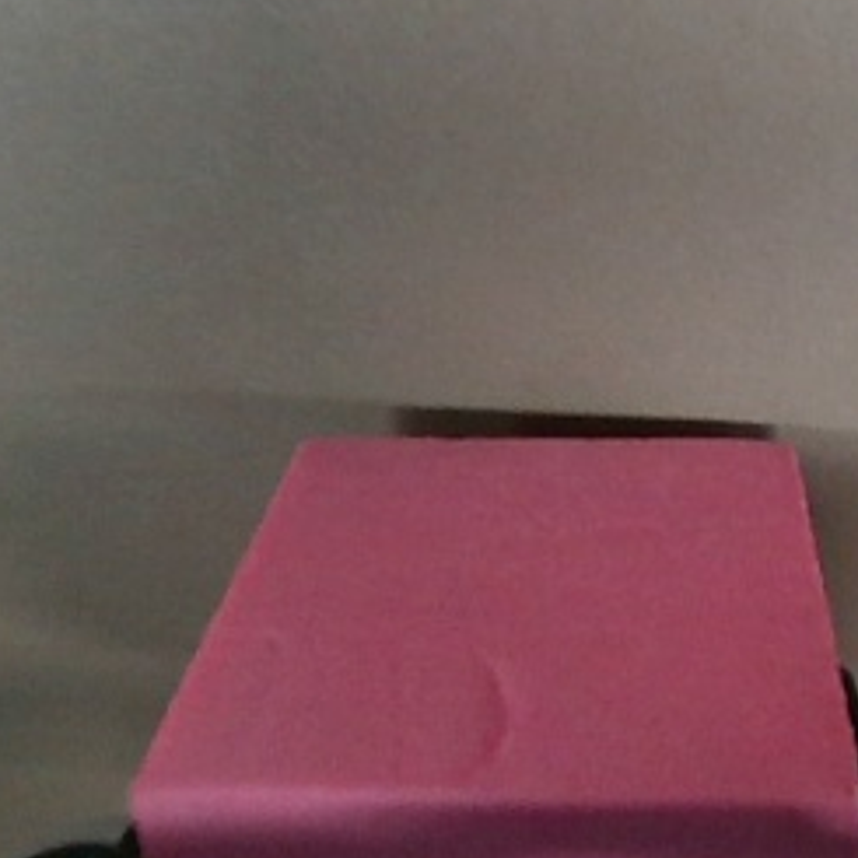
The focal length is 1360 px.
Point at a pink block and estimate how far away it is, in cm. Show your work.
Location: (499, 793)
Opposite edges: (152, 752), (852, 752)
Apparent span = 852 − 152 = 700 px
Real span ≈ 6.1 cm
Depth = focal length × real span ÷ apparent span = 1360 × 6.1 ÷ 700 = 11.9 cm
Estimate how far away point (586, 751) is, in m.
0.119
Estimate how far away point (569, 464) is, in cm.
16.4
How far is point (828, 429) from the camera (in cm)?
16.7
